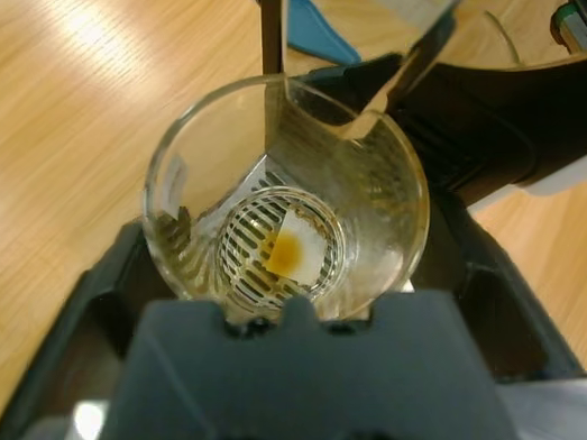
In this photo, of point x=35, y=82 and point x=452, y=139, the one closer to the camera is point x=452, y=139.
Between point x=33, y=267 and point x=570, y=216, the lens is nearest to point x=33, y=267.
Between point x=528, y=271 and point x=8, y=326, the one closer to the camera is point x=8, y=326.
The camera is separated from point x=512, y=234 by 210mm.
